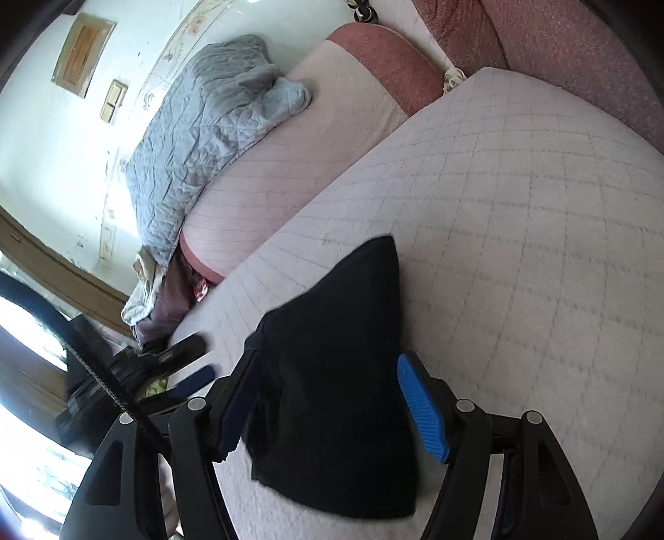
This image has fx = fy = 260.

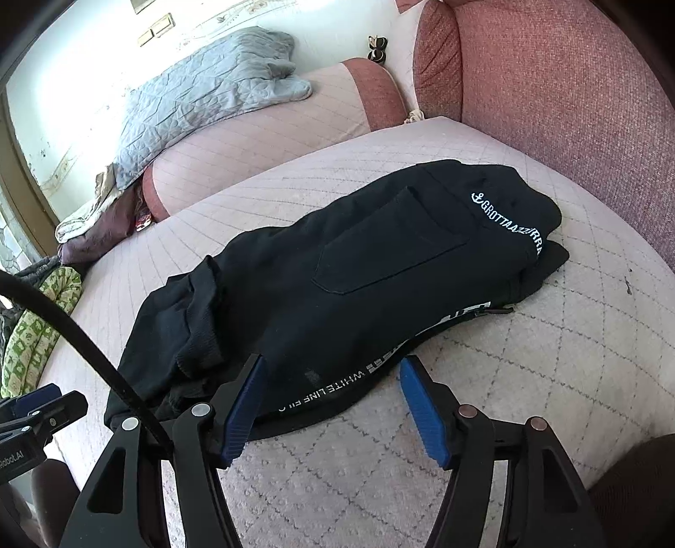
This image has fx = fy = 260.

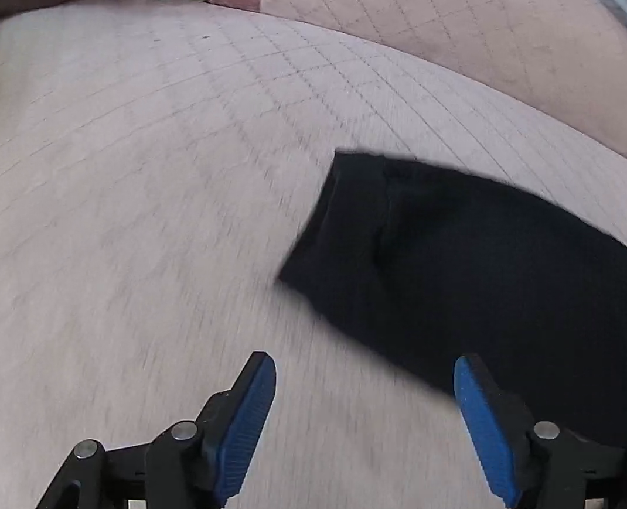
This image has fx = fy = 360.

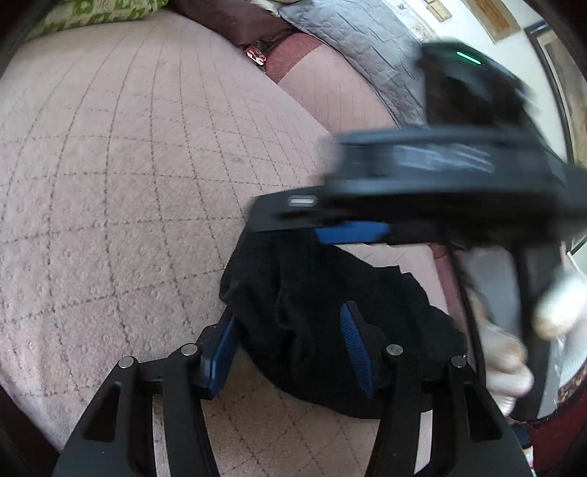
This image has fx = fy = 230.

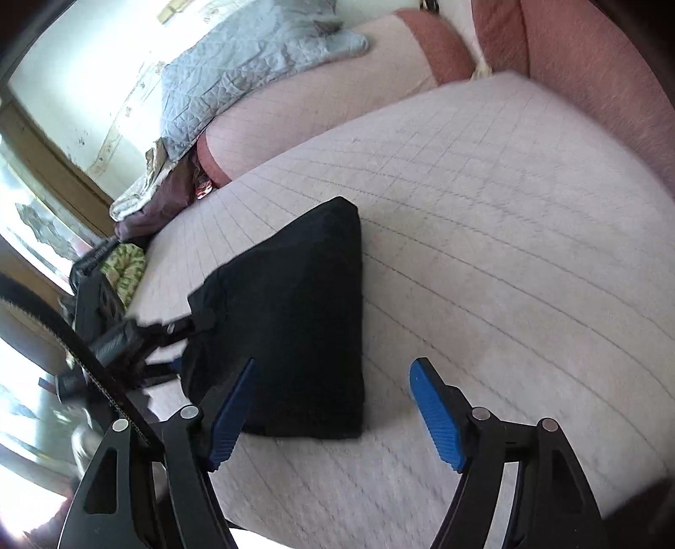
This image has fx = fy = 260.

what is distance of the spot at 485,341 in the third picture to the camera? 7.4 inches
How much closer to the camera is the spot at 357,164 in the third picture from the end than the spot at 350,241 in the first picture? 3.2 inches
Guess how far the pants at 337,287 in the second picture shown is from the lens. 6.4 inches
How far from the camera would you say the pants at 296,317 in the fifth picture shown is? 7.2 inches
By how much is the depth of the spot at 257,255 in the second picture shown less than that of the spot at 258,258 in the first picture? 11.9 inches
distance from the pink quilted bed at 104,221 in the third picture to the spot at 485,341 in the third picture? 9.1 inches
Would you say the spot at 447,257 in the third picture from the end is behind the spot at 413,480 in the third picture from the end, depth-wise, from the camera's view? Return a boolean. true
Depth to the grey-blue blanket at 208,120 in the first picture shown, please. 14.8 inches
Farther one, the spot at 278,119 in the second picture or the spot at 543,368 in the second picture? the spot at 278,119 in the second picture
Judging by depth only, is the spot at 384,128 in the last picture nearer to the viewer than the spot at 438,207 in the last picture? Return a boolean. false
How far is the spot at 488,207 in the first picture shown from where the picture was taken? 7.2 inches
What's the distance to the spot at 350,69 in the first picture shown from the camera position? 12.8 inches
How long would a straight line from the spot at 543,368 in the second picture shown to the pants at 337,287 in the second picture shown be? 5.4 inches
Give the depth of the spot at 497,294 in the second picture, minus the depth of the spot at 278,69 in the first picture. -11.3 inches
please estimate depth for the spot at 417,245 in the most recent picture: 8.5 inches
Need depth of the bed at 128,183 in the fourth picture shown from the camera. 4.4 inches
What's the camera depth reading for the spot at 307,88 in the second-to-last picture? 20.1 inches
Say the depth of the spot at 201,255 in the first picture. 26.1 inches
